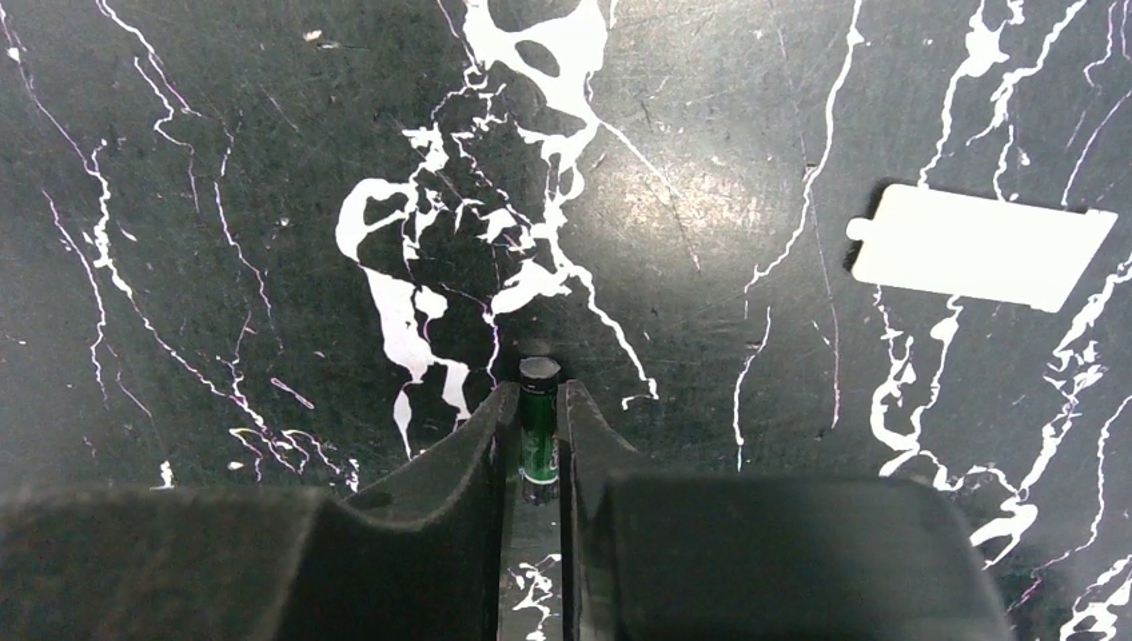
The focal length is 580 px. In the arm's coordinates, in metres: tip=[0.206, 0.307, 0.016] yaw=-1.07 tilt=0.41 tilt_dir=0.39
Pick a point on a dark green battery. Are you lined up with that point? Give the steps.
Dark green battery: at (539, 425)
Going straight down, the gripper lands at: (536, 394)
Offset right in the image ≈ 0.000 m
Offset up in the image ≈ -0.006 m
Image right, in the arm's axes = (cos(yaw), sin(yaw)) = (cos(-1.07), sin(-1.07)) = (0.480, -0.877)
Image up, in the arm's axes = (-sin(yaw), cos(yaw)) = (0.877, 0.480)
Move = offset right · image right + offset up · image up = 0.000 · (0.480, -0.877) + (-0.006) · (0.877, 0.480) = (-0.005, -0.003) m
New position = tip + move = (0.206, 0.307) + (-0.005, -0.003) = (0.201, 0.304) m
Distance to move = √((-0.005)² + (-0.003)²) = 0.006 m
Lined up (within 0.02 m)? 0.006 < 0.02, so yes
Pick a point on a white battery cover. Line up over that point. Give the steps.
White battery cover: at (981, 246)
Going straight down, the gripper lands at: (536, 394)
Offset right in the image ≈ 0.110 m
Offset up in the image ≈ 0.037 m
Image right, in the arm's axes = (cos(yaw), sin(yaw)) = (cos(-1.07), sin(-1.07)) = (0.480, -0.877)
Image up, in the arm's axes = (-sin(yaw), cos(yaw)) = (0.877, 0.480)
Move = offset right · image right + offset up · image up = 0.110 · (0.480, -0.877) + 0.037 · (0.877, 0.480) = (0.085, -0.079) m
New position = tip + move = (0.206, 0.307) + (0.085, -0.079) = (0.291, 0.228) m
Distance to move = √(0.085² + (-0.079)²) = 0.116 m
Lined up already (within 0.02 m)? 0.116 ≥ 0.02, so no
